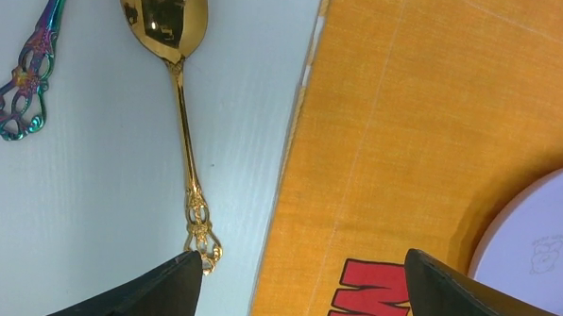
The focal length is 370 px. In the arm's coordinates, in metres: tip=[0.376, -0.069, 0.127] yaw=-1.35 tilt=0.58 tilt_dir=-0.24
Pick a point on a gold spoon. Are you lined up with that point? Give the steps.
Gold spoon: at (184, 128)
Spot straight below the gripper: (258, 187)
Gap right in the image ≈ -0.043 m
Gap up in the image ≈ 0.041 m
Image right, in the arm's axes = (cos(yaw), sin(yaw)) = (cos(-1.35), sin(-1.35)) = (0.219, -0.976)
Image up, in the arm's axes = (-sin(yaw), cos(yaw)) = (0.976, 0.219)
Move = gap right · image right + gap up · image up = -0.043 · (0.219, -0.976) + 0.041 · (0.976, 0.219) = (0.031, 0.051) m
Target = tip + move = (0.376, -0.069) + (0.031, 0.051) = (0.407, -0.018) m
Distance to move = √(0.031² + 0.051²) = 0.060 m
Lined up (within 0.02 m)? 0.060 ≥ 0.02, so no
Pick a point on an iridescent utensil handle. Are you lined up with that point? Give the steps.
Iridescent utensil handle: at (30, 75)
Spot straight below the gripper: (258, 187)
Gap right in the image ≈ -0.118 m
Gap up in the image ≈ 0.073 m
Image right, in the arm's axes = (cos(yaw), sin(yaw)) = (cos(-1.35), sin(-1.35)) = (0.219, -0.976)
Image up, in the arm's axes = (-sin(yaw), cos(yaw)) = (0.976, 0.219)
Move = gap right · image right + gap up · image up = -0.118 · (0.219, -0.976) + 0.073 · (0.976, 0.219) = (0.045, 0.131) m
Target = tip + move = (0.376, -0.069) + (0.045, 0.131) = (0.421, 0.062) m
Distance to move = √(0.045² + 0.131²) = 0.139 m
Lined up (within 0.02 m)? 0.139 ≥ 0.02, so no
